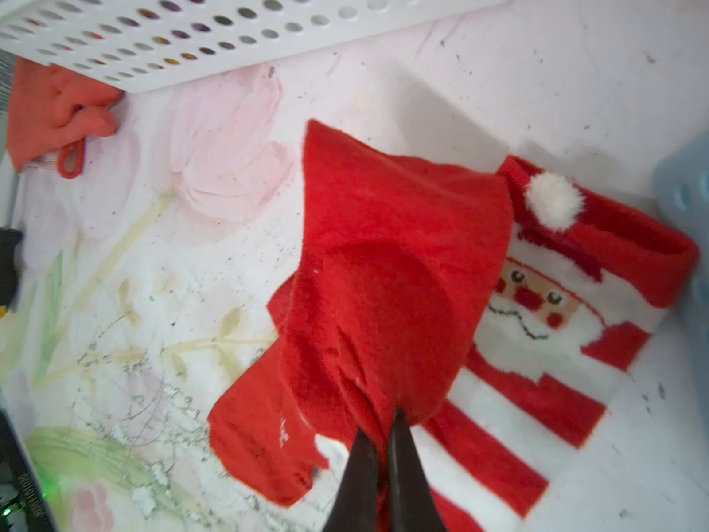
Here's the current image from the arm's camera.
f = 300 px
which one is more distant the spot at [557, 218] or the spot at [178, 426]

The spot at [178, 426] is further away.

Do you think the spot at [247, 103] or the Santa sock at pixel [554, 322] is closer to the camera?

The Santa sock at pixel [554, 322], it seems.

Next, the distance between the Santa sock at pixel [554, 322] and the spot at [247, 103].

The distance is about 8.0 inches.

